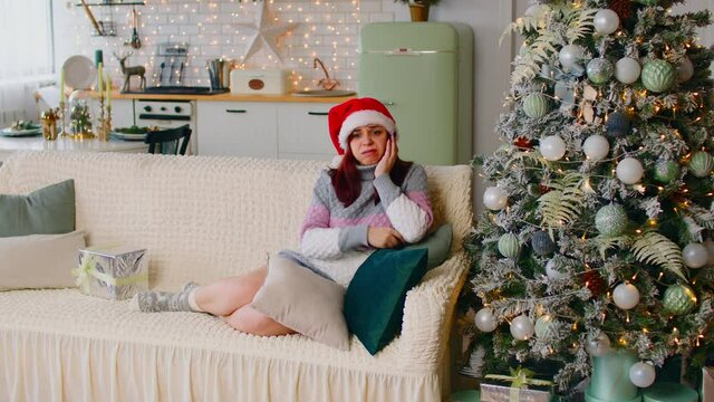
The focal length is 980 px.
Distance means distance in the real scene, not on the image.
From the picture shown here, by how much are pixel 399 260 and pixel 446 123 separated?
11.0 feet

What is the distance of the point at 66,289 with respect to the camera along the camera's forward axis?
365cm

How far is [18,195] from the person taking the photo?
382 cm

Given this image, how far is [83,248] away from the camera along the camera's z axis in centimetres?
373

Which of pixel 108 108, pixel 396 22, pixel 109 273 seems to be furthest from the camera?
pixel 396 22

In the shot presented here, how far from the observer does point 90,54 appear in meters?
7.54

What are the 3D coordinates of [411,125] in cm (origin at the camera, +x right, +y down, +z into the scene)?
(34, -48, 620)

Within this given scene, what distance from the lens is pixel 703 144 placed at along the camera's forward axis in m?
2.94

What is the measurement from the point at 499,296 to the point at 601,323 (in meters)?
0.35

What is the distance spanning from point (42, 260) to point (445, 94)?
125 inches

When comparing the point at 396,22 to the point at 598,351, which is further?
the point at 396,22

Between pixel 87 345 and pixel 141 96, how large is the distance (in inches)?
152

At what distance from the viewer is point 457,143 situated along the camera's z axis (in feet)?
21.1

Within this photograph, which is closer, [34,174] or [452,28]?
[34,174]

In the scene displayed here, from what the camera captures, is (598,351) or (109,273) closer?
(598,351)

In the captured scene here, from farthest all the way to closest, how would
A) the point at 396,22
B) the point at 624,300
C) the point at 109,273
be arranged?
the point at 396,22 > the point at 109,273 > the point at 624,300

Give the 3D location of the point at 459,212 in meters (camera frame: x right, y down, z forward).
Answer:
(0.36, 0.04, 3.43)

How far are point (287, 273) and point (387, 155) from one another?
58 centimetres

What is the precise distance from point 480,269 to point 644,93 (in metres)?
0.78

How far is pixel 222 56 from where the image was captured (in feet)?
23.5

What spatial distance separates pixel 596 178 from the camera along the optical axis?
9.67 ft

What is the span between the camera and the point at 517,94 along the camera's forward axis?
10.3 feet

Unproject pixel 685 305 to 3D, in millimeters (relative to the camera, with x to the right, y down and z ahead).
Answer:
(967, 307, 2875)
